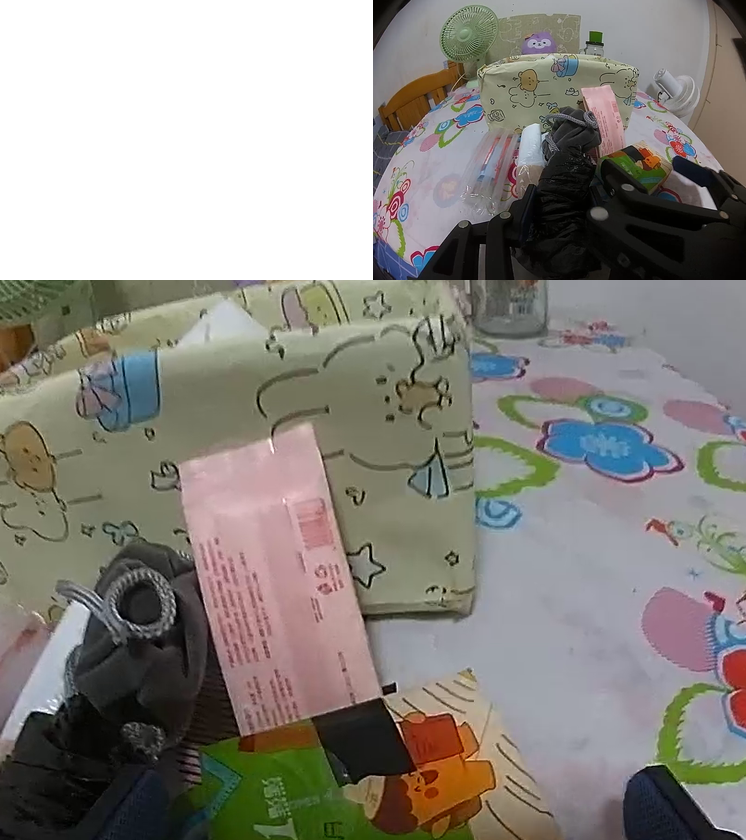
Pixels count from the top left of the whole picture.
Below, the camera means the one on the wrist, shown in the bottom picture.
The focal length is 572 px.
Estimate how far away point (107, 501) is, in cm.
16.0
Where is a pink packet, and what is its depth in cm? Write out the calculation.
Pixel: (281, 588)
Opposite edges: (205, 599), (347, 563)
Apparent size = sqrt((347 - 205)**2 + (599 - 563)**2) = 146 px
True size ~ 3.8 cm
Distance = focal length * true size / apparent size = 572 * 3.8 / 146 = 14.9 cm
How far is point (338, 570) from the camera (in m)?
0.14
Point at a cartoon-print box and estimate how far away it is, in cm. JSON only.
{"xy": [216, 440], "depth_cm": 15.0}
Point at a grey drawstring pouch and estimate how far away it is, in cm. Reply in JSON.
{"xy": [141, 644], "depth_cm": 12.1}
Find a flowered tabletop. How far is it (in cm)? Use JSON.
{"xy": [724, 570], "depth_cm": 19.7}
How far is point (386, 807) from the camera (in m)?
0.11
